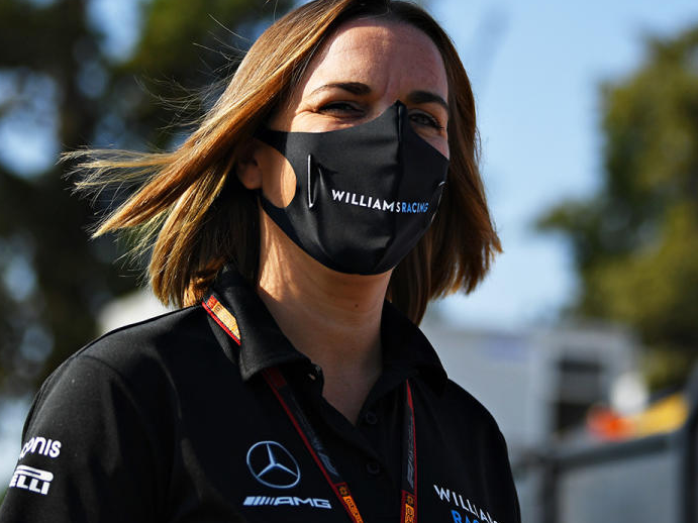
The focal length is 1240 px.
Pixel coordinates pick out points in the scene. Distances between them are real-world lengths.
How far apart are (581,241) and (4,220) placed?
80.8ft

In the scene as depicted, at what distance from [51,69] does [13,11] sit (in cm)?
111

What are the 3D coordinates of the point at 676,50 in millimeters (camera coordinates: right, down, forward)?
(9094, -5853, 34691)

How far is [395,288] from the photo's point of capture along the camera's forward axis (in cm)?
269

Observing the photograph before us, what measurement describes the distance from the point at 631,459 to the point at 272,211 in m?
4.44

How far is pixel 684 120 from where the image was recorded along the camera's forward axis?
33.1 metres

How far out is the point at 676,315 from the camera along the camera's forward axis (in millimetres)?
33255

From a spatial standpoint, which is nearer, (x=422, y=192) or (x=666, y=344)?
(x=422, y=192)

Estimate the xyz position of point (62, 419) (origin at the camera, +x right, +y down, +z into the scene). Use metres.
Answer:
(-0.43, 0.24, 1.88)

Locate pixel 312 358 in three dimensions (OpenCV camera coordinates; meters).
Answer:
(-0.06, 0.17, 2.21)

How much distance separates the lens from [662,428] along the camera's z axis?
793 cm

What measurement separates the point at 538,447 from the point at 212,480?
582cm

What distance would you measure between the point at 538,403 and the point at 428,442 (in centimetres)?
1508

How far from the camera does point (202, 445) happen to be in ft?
6.26

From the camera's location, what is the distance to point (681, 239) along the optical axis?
33.2 meters

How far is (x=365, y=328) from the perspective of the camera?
2301 millimetres

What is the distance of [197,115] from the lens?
2.87 m

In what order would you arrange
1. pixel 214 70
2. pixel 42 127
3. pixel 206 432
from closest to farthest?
pixel 206 432
pixel 214 70
pixel 42 127

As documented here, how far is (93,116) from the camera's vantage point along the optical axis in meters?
21.2

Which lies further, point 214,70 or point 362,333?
point 214,70

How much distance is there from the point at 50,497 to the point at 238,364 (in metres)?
0.39

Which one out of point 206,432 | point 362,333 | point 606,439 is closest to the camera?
point 206,432

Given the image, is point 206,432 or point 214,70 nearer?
point 206,432
